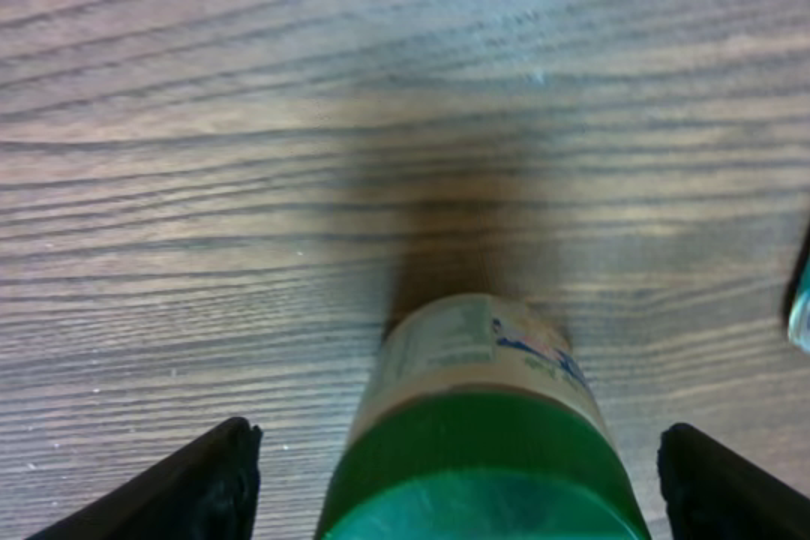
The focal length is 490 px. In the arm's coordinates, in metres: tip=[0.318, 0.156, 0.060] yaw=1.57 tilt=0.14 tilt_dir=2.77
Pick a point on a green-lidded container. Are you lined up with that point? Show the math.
Green-lidded container: pixel (482, 459)
Where the gripper would land: (471, 446)
Gap right in the picture ≈ 0.001 m
Gap up in the picture ≈ 0.007 m, ignoring height (the point only appears below the landing spot because of the viewpoint)
Picture right, in the arm's axes = (cos(yaw), sin(yaw)) = (cos(1.57), sin(1.57)) = (0.001, 1.000)
Picture up, in the arm's axes = (-sin(yaw), cos(yaw)) = (-1.000, 0.001)
Move = gap right · picture right + gap up · picture up = 0.001 · (0.001, 1.000) + 0.007 · (-1.000, 0.001) = (-0.007, 0.001) m
New position = tip + move = (0.318, 0.156) + (-0.007, 0.001) = (0.311, 0.157) m
Distance to move = √((-0.007)² + 0.001²) = 0.007 m
Lined up (within 0.02 m)? 0.007 < 0.02, so yes
